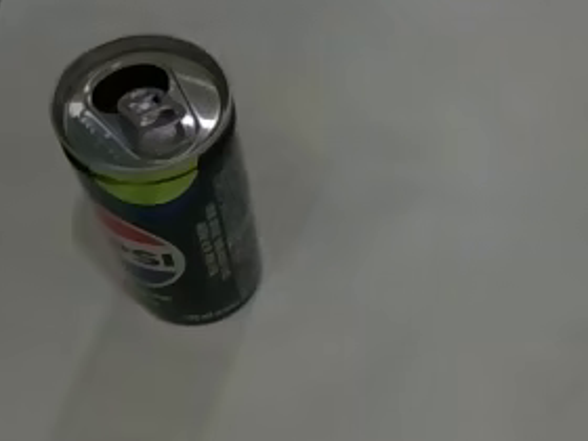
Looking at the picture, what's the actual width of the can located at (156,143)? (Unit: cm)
4.8 cm

